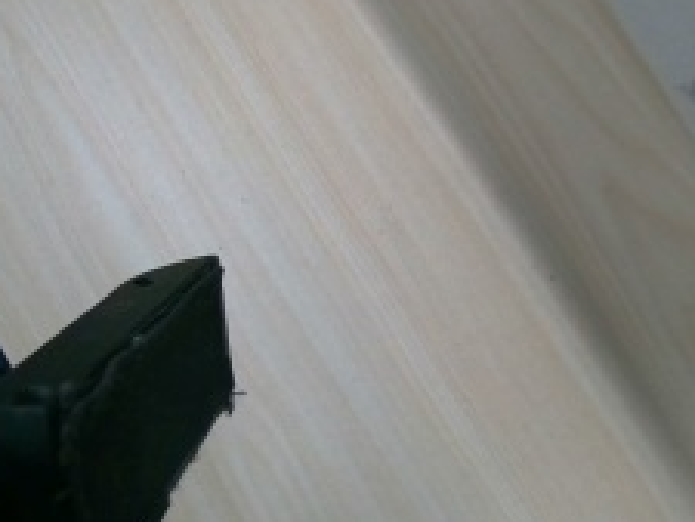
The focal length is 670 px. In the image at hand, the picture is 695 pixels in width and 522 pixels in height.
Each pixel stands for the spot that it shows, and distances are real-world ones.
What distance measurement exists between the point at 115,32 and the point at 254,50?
0.06 metres

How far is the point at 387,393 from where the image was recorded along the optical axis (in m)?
0.27

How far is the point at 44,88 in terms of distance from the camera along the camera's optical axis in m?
0.30

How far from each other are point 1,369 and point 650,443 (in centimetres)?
29.3

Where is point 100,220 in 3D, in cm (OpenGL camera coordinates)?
(-9.8, 1.6, -29.0)

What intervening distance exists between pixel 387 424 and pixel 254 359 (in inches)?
2.30

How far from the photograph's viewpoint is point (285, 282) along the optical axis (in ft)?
0.91

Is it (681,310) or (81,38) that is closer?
(681,310)

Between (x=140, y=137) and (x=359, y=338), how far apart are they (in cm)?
12.1

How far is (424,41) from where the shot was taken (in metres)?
0.27

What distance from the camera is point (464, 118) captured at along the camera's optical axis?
26.8 cm

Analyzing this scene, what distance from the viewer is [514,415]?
0.848 ft

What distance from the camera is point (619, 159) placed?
25.6 centimetres

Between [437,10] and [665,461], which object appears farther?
[437,10]

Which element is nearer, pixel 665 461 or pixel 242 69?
pixel 665 461

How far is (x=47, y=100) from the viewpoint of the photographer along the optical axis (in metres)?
0.30

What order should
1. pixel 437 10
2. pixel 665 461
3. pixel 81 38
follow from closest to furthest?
1. pixel 665 461
2. pixel 437 10
3. pixel 81 38

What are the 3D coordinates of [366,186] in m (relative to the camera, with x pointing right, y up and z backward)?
(0.008, 0.030, -0.273)

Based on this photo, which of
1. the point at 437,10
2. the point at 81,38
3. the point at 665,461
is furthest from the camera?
the point at 81,38

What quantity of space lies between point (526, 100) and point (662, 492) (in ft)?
0.54

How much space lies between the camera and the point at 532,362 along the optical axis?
10.17 inches

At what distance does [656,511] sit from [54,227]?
10.45 inches

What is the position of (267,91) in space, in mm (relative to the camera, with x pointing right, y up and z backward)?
(-32, 70, -282)
